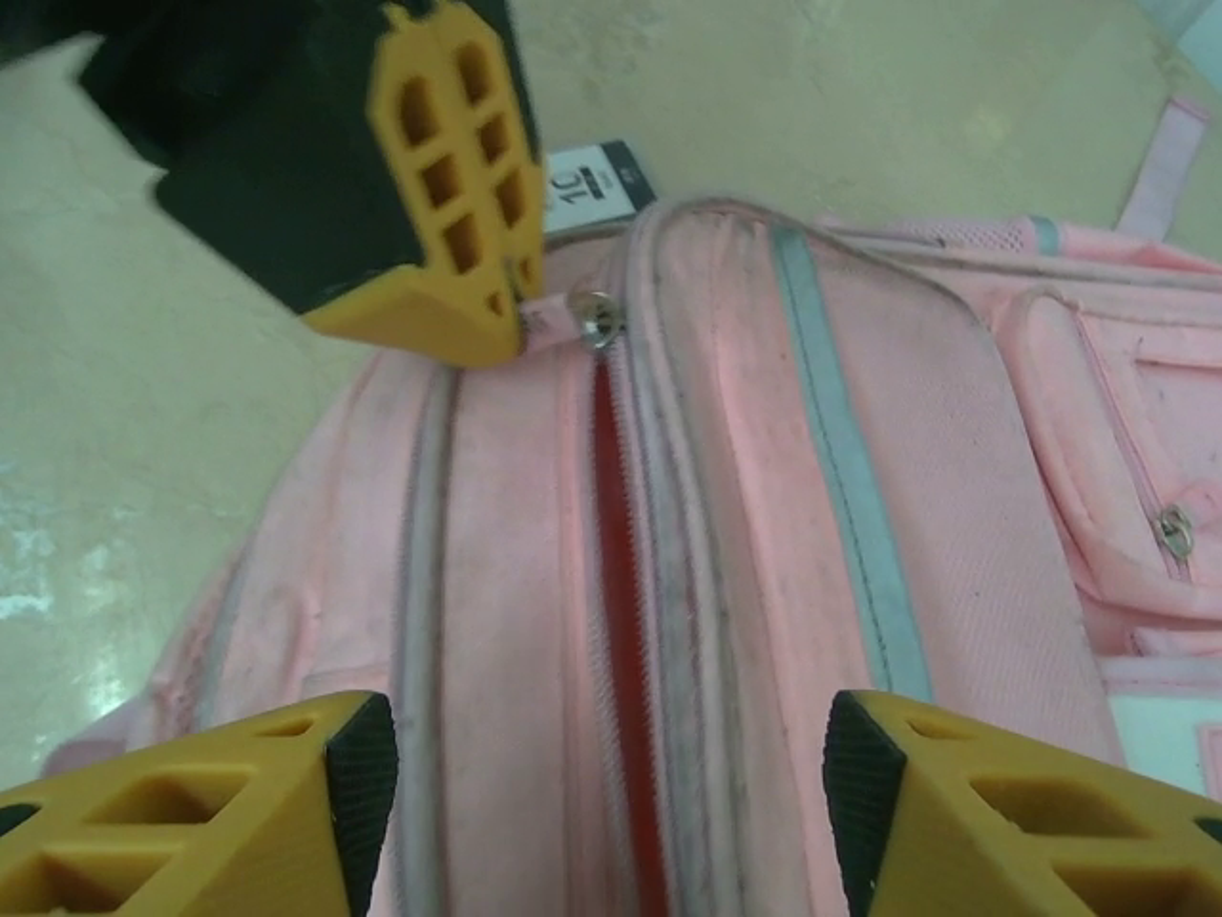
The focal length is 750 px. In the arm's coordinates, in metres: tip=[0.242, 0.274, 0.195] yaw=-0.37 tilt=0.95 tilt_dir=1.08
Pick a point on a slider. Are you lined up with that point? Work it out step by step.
Slider: at (602, 318)
Going straight down, the gripper lands at: (534, 806)
Error right in the image ≈ 0.000 m
Error up in the image ≈ 0.081 m
Image right, in the arm's axes = (cos(yaw), sin(yaw)) = (cos(-0.37), sin(-0.37)) = (0.932, -0.362)
Image up, in the arm's axes = (-sin(yaw), cos(yaw)) = (0.362, 0.932)
Move = error right * image right + error up * image up = 0.000 * (0.932, -0.362) + 0.081 * (0.362, 0.932) = (0.029, 0.075) m
New position = tip + move = (0.242, 0.274) + (0.029, 0.075) = (0.271, 0.349) m
Distance to move = sqrt(0.029^2 + 0.075^2) = 0.080 m
Lined up (within 0.02 m)? 0.080 >= 0.02, so no
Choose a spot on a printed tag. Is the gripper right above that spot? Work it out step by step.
Printed tag: at (596, 186)
Going straight down, the gripper lands at: (534, 806)
Error right in the image ≈ 0.017 m
Error up in the image ≈ 0.280 m
Image right, in the arm's axes = (cos(yaw), sin(yaw)) = (cos(-0.37), sin(-0.37)) = (0.932, -0.362)
Image up, in the arm's axes = (-sin(yaw), cos(yaw)) = (0.362, 0.932)
Move = error right * image right + error up * image up = 0.017 * (0.932, -0.362) + 0.280 * (0.362, 0.932) = (0.117, 0.255) m
New position = tip + move = (0.242, 0.274) + (0.117, 0.255) = (0.359, 0.529) m
Distance to move = sqrt(0.117^2 + 0.255^2) = 0.281 m
Lined up (within 0.02 m)? 0.281 >= 0.02, so no
